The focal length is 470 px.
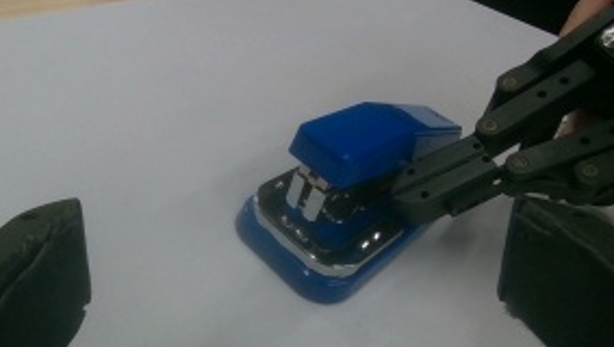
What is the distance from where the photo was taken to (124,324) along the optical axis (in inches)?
5.97

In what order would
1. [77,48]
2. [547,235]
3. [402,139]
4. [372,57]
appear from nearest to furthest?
1. [547,235]
2. [402,139]
3. [77,48]
4. [372,57]

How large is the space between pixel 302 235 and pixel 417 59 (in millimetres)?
254

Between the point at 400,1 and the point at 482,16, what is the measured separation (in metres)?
0.094

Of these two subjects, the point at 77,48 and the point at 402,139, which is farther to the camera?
the point at 77,48

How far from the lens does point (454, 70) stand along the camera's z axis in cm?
39.5

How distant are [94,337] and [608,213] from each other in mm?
280

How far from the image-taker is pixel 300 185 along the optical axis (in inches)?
6.85

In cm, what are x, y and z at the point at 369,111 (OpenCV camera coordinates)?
(2.3, -2.4, 18.7)

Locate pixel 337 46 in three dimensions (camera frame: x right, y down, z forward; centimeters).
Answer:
(2.2, -9.8, 37.4)

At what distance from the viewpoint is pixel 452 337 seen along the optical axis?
7.40 inches

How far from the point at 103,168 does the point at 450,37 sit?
35.2cm

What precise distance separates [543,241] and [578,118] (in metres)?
0.153

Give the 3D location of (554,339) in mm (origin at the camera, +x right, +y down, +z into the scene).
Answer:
(41, 28, 83)

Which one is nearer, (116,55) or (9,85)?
(9,85)

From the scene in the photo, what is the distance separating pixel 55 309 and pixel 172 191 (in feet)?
0.447

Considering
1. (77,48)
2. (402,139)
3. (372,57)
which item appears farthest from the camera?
(372,57)

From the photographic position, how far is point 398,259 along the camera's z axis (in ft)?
0.699

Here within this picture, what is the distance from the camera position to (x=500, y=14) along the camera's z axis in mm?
545

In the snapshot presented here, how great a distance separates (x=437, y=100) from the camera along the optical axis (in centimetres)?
34.4

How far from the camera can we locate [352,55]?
369 millimetres

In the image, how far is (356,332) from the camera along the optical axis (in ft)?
0.580

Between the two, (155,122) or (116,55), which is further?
(116,55)
